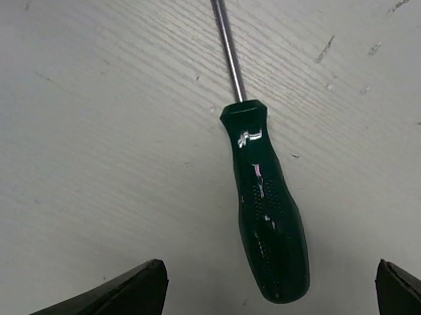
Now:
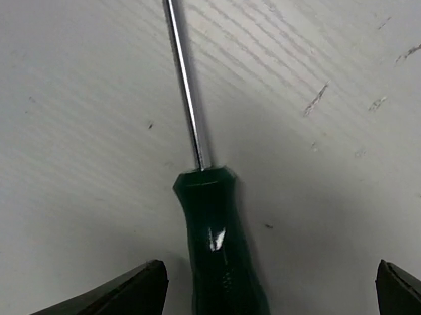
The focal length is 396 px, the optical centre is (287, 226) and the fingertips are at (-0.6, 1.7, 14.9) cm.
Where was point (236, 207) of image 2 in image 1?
[269, 136]
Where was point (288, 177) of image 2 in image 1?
[308, 113]
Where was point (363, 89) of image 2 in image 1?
[362, 37]
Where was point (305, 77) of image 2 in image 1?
[316, 32]
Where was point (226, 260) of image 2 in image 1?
[264, 172]
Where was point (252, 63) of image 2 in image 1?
[273, 23]
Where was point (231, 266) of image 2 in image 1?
[269, 177]
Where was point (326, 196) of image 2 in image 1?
[340, 128]
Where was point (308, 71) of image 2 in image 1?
[318, 27]
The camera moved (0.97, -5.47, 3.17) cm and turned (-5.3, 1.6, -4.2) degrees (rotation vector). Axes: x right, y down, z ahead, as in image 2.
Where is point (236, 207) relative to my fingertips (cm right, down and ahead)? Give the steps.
Same point in image 1: (269, 136)
Lens distortion: small
With the camera's turn undone = (269, 136) rotated by (5.3, -1.6, 4.2) degrees = (265, 95)
Parallax in y = 95 - 207 = -112 px
Pixels from centre = 95 - 226 = -131 px
Depth = (focal length · move down - pixels from centre · move ahead) / parallax = (396 · (-5.47) - (-131) · 3.17) / (-112) = (-2166.12 - (-415.27)) / (-112) = -1750.85 / (-112) = 15.6 cm
Right of the camera = (x - centre x) · depth / focal length = (236 - 287) · 15.6 / 396 = -2.0 cm
Down from the camera = (y - centre y) · depth / focal length = (207 - 226) · 15.6 / 396 = -0.7 cm
From the fingertips = (right, down, depth) - fingertips = (-2.0, -0.7, 15.6) - (-0.6, 1.7, 14.9) = (-1.4, -2.4, 0.7) cm
Between the fingers? no
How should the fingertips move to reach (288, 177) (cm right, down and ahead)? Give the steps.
Same point in image 1: (308, 113)
Lens distortion: small
With the camera's turn undone = (308, 113) rotated by (5.3, -1.6, 4.2) degrees = (307, 74)
Parallax in y = 74 - 177 = -103 px
Pixels from centre = 74 - 226 = -152 px
Depth = (focal length · move down - pixels from centre · move ahead) / parallax = (396 · (-5.47) - (-152) · 3.17) / (-103) = (-2166.12 - (-481.84)) / (-103) = -1684.28 / (-103) = 16.4 cm
Right of the camera = (x - centre x) · depth / focal length = (288 - 287) · 16.4 / 396 = 0.0 cm
Down from the camera = (y - centre y) · depth / focal length = (177 - 226) · 16.4 / 396 = -2.0 cm
From the fingertips = (right, down, depth) - fingertips = (0.0, -2.0, 16.4) - (-0.6, 1.7, 14.9) = (0.6, -3.7, 1.5) cm
Between the fingers? no
